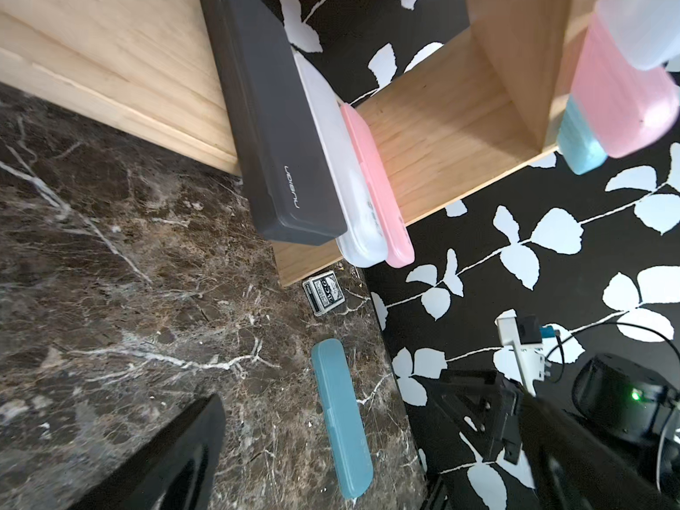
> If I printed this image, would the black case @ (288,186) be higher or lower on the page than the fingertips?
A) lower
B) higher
B)
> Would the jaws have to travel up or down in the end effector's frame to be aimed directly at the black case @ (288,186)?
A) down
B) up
B)
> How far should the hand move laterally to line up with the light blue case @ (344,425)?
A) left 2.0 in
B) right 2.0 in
A)
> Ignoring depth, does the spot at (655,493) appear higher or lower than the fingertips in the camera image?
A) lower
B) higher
A)
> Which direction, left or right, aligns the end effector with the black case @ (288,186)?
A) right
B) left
B)
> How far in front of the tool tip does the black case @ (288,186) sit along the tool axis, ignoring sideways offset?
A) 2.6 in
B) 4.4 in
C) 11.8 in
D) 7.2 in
B)
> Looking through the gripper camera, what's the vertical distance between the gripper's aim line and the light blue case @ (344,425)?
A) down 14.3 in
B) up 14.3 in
A)
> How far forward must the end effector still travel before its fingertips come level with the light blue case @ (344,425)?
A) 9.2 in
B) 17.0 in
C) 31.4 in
A)
